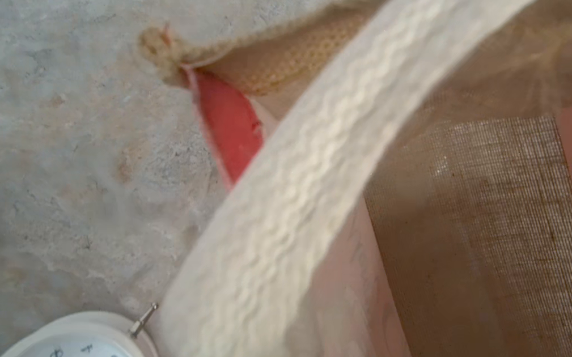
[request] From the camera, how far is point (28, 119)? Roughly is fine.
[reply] About 0.26m
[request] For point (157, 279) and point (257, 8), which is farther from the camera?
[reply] Point (257, 8)
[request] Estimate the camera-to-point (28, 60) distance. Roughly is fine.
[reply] About 0.27m
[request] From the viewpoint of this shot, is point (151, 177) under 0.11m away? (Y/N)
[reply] N
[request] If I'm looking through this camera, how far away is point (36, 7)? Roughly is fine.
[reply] About 0.28m
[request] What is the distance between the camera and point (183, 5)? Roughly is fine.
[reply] About 0.31m
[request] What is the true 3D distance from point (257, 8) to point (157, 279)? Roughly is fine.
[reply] About 0.22m
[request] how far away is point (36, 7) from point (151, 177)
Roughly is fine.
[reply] About 0.14m
